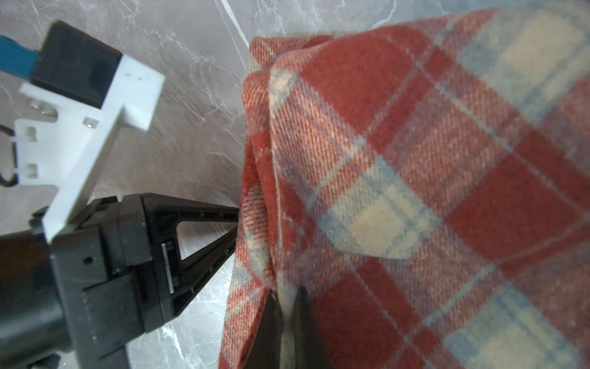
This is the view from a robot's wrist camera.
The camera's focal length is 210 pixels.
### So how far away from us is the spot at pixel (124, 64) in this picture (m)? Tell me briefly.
In camera coordinates, the spot at pixel (124, 64) has a depth of 0.107 m.

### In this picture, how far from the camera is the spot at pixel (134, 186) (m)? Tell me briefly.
The camera sees the spot at pixel (134, 186) at a depth of 0.204 m.

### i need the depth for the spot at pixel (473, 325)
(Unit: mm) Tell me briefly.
Measured from the camera, the spot at pixel (473, 325) is 92 mm away.

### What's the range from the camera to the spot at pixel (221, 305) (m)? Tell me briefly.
In camera coordinates, the spot at pixel (221, 305) has a depth of 0.180 m.

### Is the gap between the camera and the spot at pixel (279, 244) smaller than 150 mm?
yes

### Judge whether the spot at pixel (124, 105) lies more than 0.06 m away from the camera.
yes

